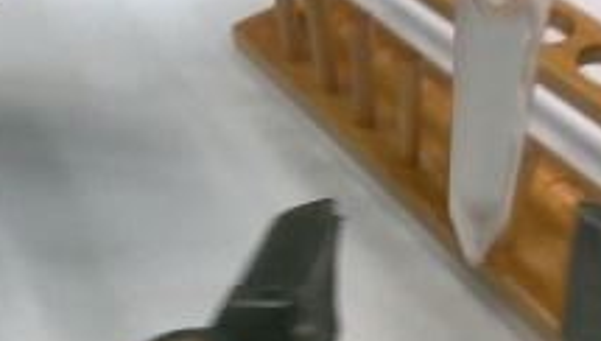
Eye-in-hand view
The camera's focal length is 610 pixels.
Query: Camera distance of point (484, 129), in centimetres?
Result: 12.0 centimetres.
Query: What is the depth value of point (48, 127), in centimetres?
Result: 33.0 centimetres.
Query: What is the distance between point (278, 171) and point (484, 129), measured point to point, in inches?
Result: 7.2 inches.
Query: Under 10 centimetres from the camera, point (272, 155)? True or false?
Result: False.
